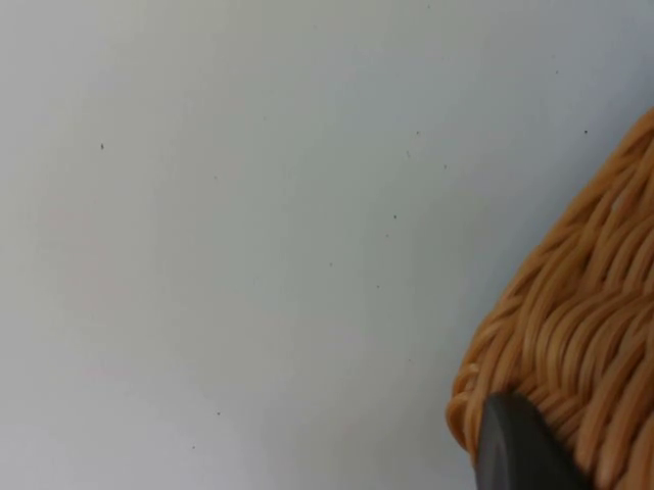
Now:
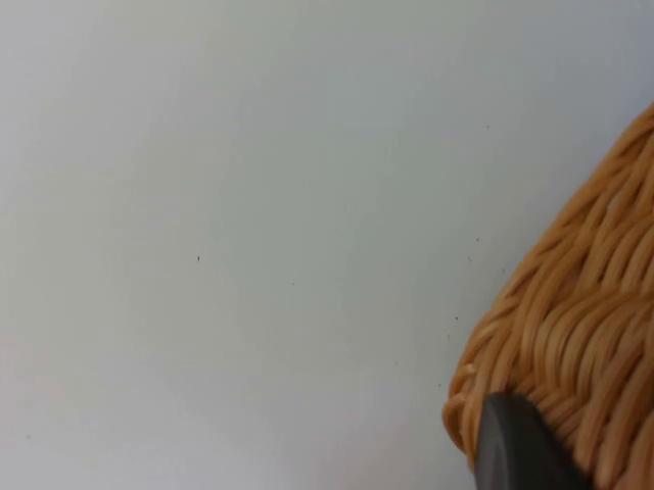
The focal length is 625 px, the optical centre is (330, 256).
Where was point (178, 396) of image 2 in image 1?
[90, 296]
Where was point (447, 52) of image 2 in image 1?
out of view
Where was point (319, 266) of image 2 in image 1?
[245, 155]
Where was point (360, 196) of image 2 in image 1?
[289, 76]
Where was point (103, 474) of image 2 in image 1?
[10, 379]
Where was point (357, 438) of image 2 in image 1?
[292, 336]
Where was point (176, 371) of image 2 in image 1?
[86, 268]
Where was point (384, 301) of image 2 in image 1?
[319, 194]
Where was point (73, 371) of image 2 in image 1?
out of view
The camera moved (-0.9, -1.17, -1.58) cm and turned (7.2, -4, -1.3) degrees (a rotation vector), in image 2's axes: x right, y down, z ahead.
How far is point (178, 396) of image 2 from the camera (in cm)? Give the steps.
Match in image 1: (90, 296)
Lens distortion: small
With the camera's turn undone = (90, 296) rotated by (-7.2, 4, 1.3) degrees = (134, 369)
Shift in x = 134 - 178 = -44 px
Pixels from centre = 134 - 330 = -196 px
Depth = (focal length * move right - pixels from centre * move ahead) / shift = (625 * (-0.9) - (-196) * (-1.58)) / (-44) = (-562.5 - 309.68) / (-44) = -872.18 / (-44) = 19.8 cm
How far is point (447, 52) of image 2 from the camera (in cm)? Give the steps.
Match in image 1: out of view, so can't triangulate
Estimated depth ~ 25.9 cm
